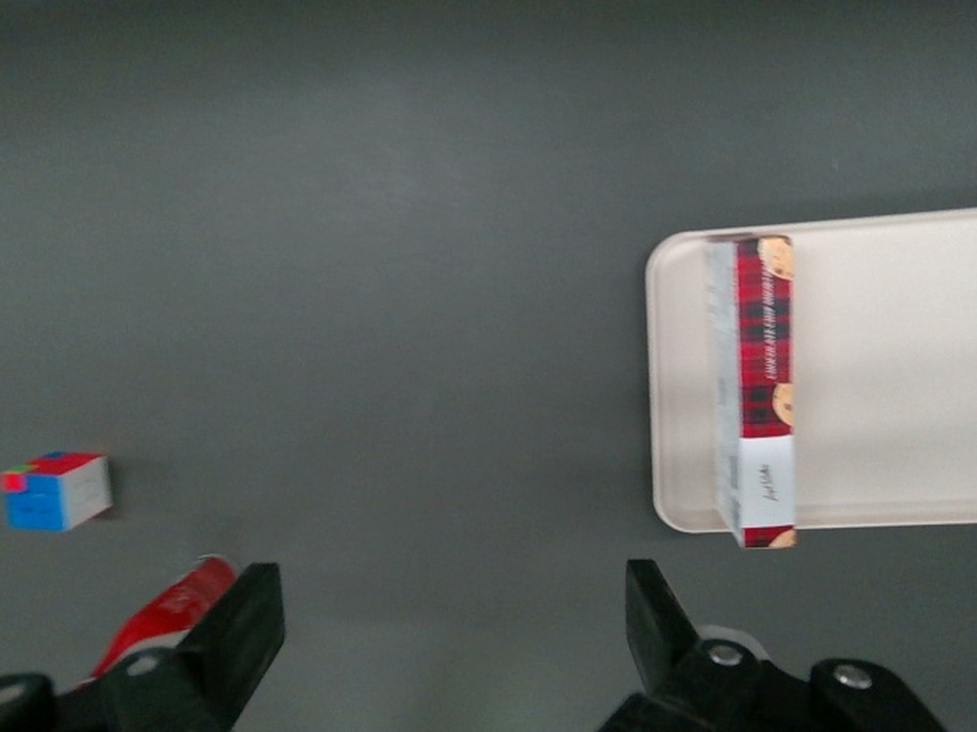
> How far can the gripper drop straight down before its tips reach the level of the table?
36.9 centimetres.
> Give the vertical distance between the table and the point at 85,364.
0.0 centimetres.
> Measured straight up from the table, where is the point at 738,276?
8.8 centimetres.
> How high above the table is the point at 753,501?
8.6 centimetres.
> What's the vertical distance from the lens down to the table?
51.7 centimetres.
